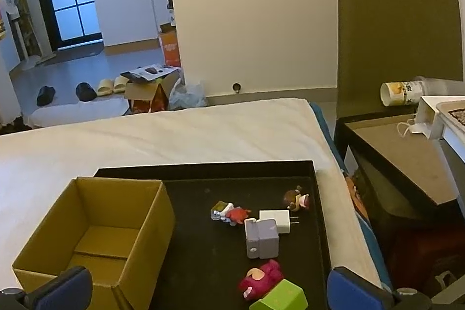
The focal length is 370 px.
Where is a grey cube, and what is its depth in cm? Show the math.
Location: (262, 237)
Endpoints: (245, 239), (278, 239)
Size in the image = 278 - 245 = 33 px
Actual size ≈ 4.3 cm
Depth = focal length · actual size / size in the image = 370 · 4.3 / 33 = 48.2 cm
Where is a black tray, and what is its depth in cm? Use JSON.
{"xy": [196, 307], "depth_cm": 43.8}
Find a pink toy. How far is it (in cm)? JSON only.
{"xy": [259, 281], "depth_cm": 42.1}
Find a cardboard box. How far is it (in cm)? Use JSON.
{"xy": [112, 228], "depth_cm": 55.6}
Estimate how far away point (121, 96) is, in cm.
201.5
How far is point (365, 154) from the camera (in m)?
0.665
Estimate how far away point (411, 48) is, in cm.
79.6
